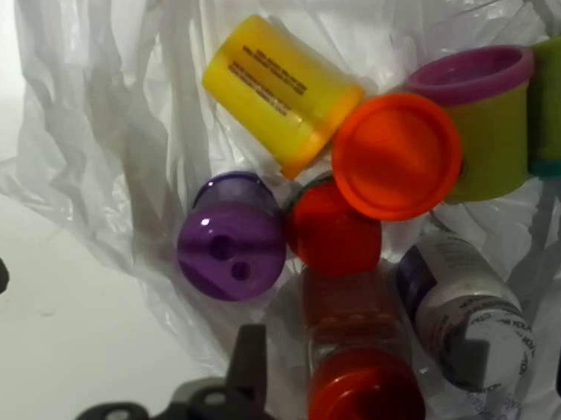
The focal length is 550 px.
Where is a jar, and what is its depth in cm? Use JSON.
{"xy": [363, 385], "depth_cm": 19.4}
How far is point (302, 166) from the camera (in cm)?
22.6
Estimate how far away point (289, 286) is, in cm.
29.0
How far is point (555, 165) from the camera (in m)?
0.237
